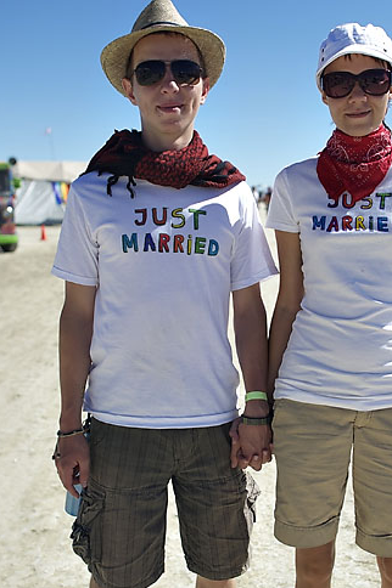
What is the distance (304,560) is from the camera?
2.26 m

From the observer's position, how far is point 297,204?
2267 millimetres

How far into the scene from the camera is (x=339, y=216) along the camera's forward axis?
2199mm

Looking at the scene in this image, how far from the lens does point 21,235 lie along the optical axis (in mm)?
31542

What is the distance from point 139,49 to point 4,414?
4.05 m

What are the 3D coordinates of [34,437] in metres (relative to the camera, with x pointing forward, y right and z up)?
(5.31, -1.15, -1.04)

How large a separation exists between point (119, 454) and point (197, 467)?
25cm

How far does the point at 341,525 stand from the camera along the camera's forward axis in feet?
12.4

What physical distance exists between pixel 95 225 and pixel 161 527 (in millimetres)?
991

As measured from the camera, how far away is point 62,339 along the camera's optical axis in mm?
2373

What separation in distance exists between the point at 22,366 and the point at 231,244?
5531 mm

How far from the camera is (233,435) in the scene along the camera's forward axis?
90.5 inches

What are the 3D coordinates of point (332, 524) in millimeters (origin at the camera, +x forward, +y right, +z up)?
(2240, 432, -730)

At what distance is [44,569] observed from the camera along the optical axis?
3449mm

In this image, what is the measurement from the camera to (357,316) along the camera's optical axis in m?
2.19

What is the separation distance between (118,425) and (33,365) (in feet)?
17.6

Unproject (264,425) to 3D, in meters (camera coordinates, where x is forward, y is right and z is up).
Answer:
(2.28, 0.22, -0.42)

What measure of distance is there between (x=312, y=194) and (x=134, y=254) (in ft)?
1.90
